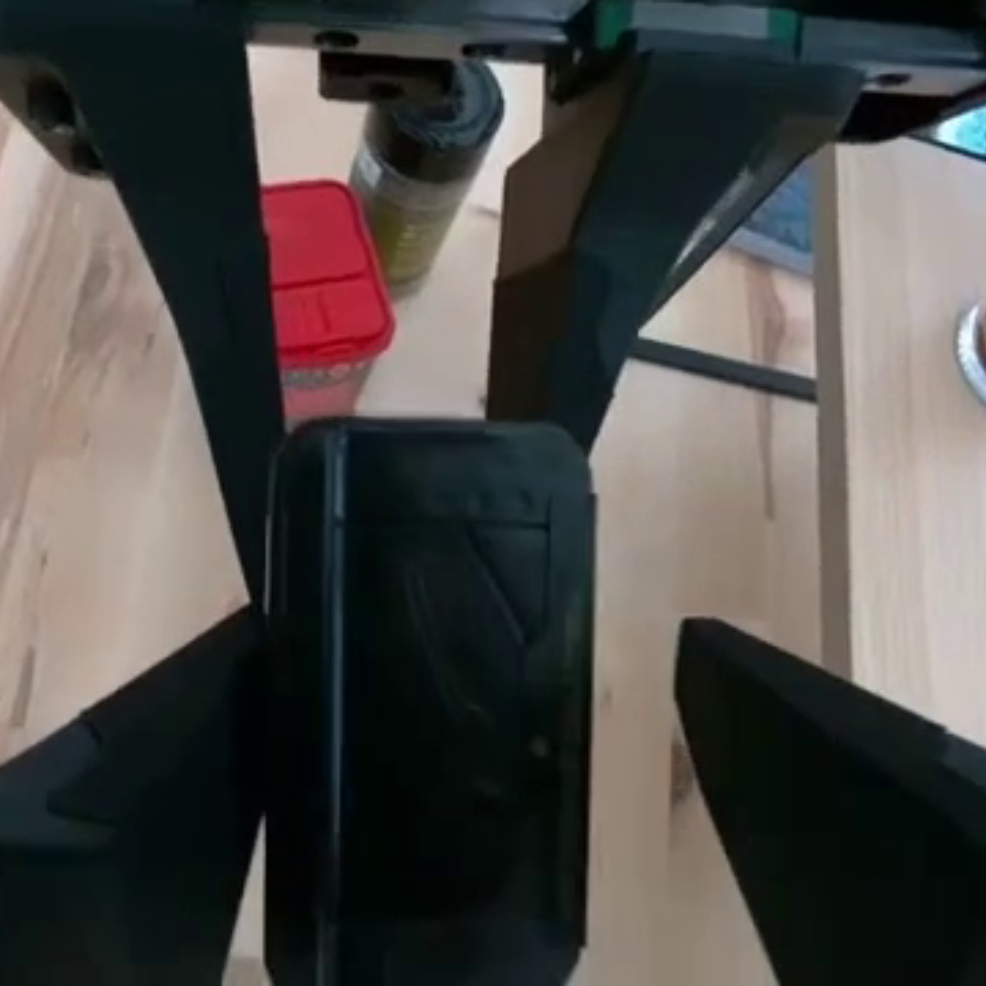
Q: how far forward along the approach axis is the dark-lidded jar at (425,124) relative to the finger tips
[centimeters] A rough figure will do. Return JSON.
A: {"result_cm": 22}
